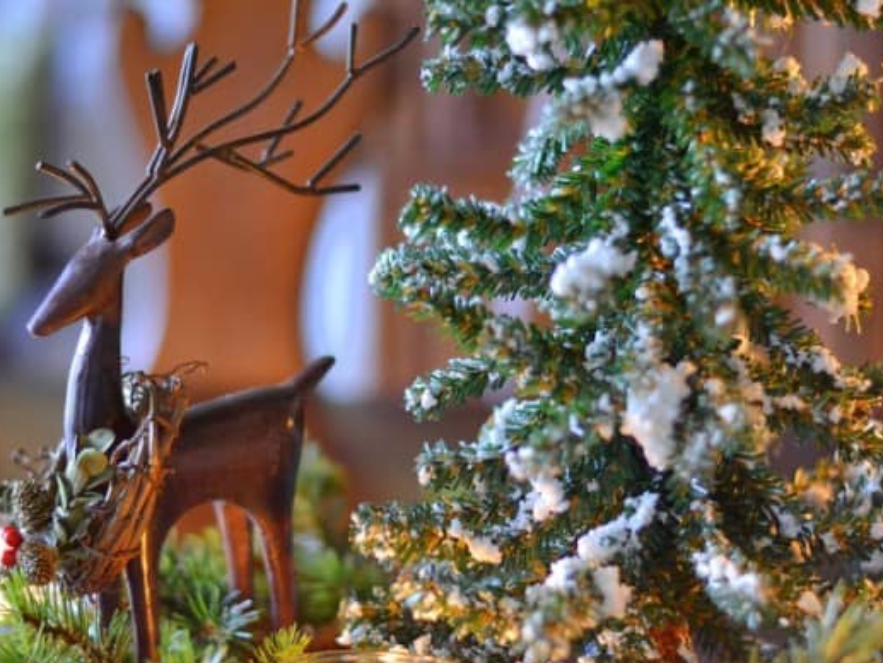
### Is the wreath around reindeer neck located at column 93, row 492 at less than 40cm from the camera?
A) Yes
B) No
B

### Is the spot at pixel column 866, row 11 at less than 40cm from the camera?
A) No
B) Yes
A

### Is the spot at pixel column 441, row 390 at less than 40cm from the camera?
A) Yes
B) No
B

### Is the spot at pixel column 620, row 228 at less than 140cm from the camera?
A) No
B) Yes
B

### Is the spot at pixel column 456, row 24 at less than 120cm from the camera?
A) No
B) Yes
B

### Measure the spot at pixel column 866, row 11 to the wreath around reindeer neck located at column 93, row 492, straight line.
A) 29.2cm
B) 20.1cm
A

